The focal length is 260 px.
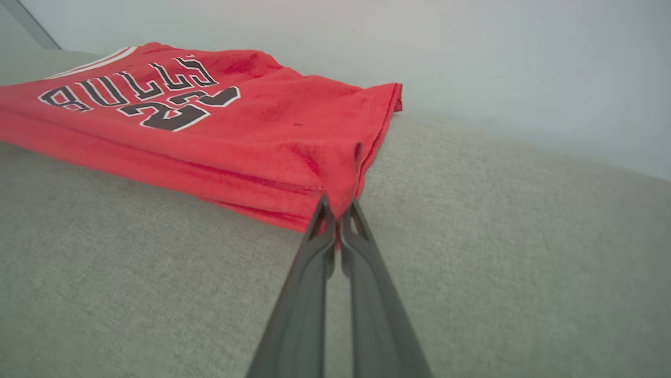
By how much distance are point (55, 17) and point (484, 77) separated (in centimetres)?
94.9

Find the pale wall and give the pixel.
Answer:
(523, 63)

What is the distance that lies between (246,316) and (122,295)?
0.083 metres

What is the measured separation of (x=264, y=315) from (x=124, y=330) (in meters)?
0.084

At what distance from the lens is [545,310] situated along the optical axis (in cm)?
15.0

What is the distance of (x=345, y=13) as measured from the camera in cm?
34.0

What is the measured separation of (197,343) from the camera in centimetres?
14.2

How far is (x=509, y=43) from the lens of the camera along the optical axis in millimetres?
298

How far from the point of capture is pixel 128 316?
0.150 metres

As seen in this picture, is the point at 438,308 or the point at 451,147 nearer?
the point at 438,308

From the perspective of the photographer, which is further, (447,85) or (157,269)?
(447,85)

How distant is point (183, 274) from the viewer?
0.164 meters

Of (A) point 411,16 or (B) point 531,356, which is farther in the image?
(A) point 411,16

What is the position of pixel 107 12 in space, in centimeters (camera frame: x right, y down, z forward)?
(-46.7, -35.5, 49.9)

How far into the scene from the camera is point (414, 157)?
0.226m

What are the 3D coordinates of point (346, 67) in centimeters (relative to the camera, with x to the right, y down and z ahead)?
(1.9, -18.4, 40.0)

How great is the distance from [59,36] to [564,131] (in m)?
1.135

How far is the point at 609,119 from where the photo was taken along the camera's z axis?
0.319 metres
